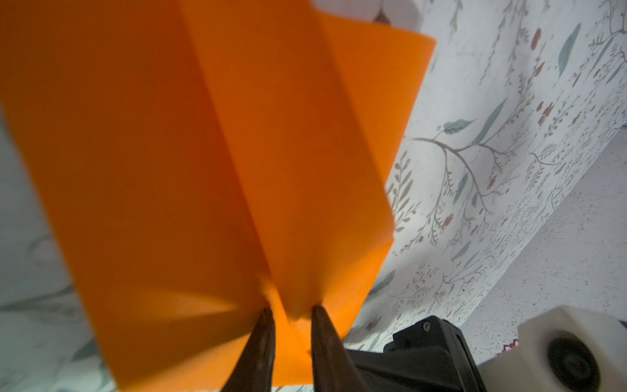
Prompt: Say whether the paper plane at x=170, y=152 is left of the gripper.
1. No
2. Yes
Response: 2

